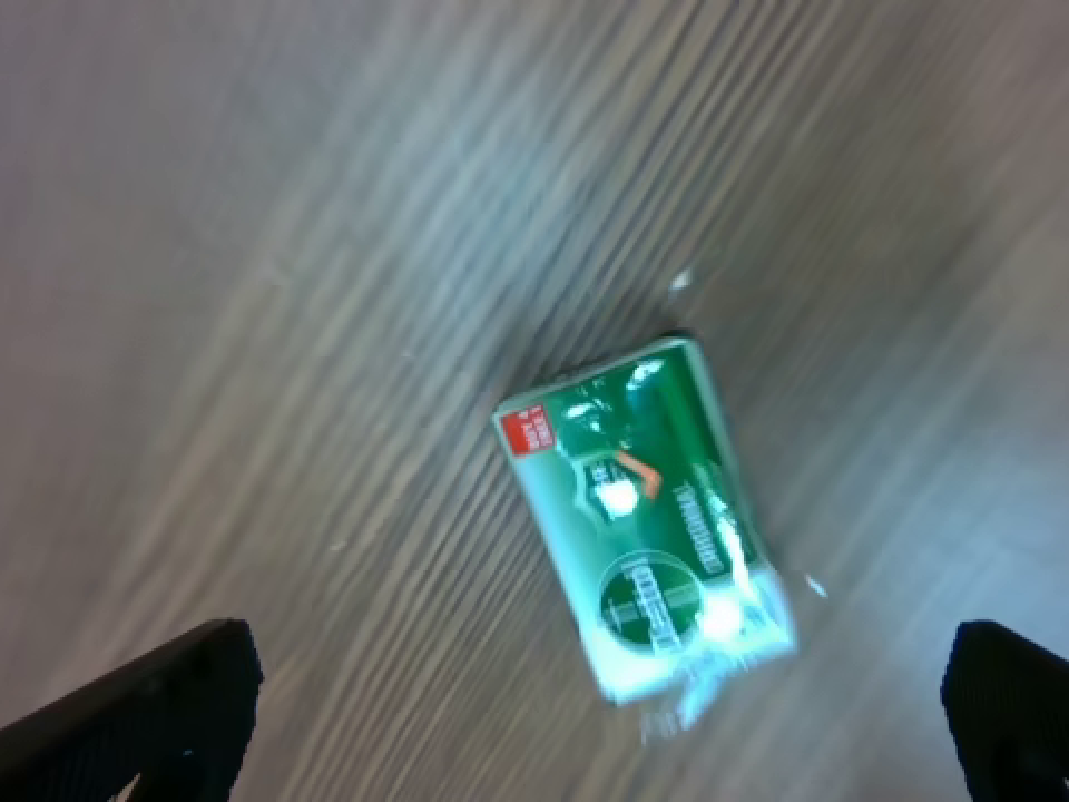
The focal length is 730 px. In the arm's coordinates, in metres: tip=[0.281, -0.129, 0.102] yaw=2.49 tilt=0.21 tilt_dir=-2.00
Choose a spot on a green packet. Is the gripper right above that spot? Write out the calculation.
Green packet: pixel (613, 437)
Going straight down, the gripper lands at: (608, 456)
Offset right in the picture ≈ 0.001 m
Offset up in the picture ≈ 0.004 m
Picture right, in the arm's axes = (cos(yaw), sin(yaw)) = (cos(2.49), sin(2.49)) = (-0.795, 0.606)
Picture up, in the arm's axes = (-sin(yaw), cos(yaw)) = (-0.606, -0.795)
Move = offset right × picture right + offset up × picture up = 0.001 × (-0.795, 0.606) + 0.004 × (-0.606, -0.795) = (-0.003, -0.003) m
New position = tip + move = (0.281, -0.129) + (-0.003, -0.003) = (0.278, -0.132) m
Distance to move = √((-0.003)² + (-0.003)²) = 0.004 m
Lined up (within 0.02 m)? 0.004 < 0.02, so yes
